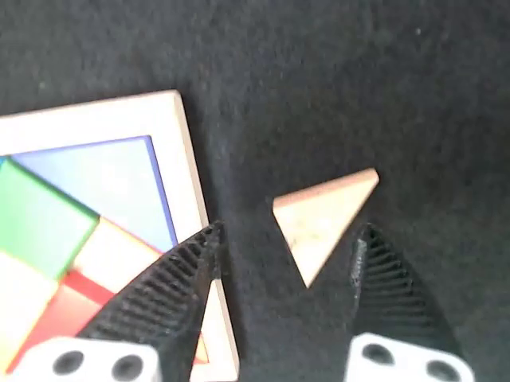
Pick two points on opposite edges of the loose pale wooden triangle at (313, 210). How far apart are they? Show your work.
Actual size ≈ 2.3 cm
Endpoints: (288, 194), (344, 230)
Apparent size = √((344 - 288)² + (230 - 194)²) = 67 px
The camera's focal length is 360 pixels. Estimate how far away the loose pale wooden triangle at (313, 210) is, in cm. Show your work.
Distance from the camera = focal length · actual size / apparent size = 360 · 2.3 / 67 = 12.4 cm
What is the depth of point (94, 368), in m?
0.071
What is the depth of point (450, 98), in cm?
10.8
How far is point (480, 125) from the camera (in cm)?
11.1
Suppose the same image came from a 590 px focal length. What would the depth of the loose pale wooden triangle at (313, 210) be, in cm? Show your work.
Distance from the camera = focal length · actual size / apparent size = 590 · 2.3 / 67 = 20.3 cm
